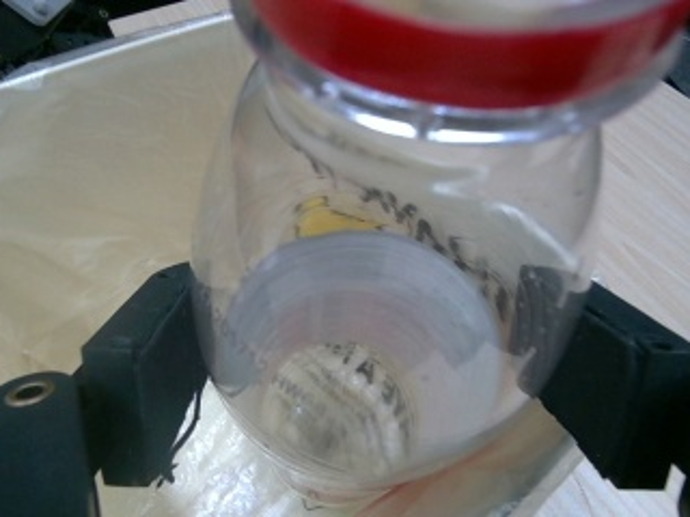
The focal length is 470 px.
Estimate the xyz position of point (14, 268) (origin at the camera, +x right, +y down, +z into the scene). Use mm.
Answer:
(-120, 4, 162)

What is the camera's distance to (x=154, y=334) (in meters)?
0.069

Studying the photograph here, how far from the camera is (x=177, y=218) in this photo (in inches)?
8.05

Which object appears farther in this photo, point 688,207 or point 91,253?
point 688,207

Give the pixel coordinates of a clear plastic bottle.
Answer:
(391,248)

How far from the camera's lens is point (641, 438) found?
72mm

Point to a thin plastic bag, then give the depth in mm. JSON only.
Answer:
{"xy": [26, 216], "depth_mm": 154}

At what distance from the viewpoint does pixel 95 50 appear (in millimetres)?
137

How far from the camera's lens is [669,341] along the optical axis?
0.071 m

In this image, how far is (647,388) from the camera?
0.230 feet

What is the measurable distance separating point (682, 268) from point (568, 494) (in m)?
0.167

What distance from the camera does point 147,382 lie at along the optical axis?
67 millimetres

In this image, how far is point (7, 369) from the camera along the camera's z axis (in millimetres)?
177

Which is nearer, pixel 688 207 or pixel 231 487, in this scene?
pixel 231 487

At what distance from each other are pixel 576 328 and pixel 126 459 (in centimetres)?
7.6

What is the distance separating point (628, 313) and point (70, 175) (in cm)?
16.5

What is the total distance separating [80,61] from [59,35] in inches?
6.26

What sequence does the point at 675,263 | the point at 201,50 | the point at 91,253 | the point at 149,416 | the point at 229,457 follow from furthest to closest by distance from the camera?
the point at 675,263 > the point at 229,457 > the point at 91,253 > the point at 201,50 > the point at 149,416

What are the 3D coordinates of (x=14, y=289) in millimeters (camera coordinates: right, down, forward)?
(-124, 12, 168)
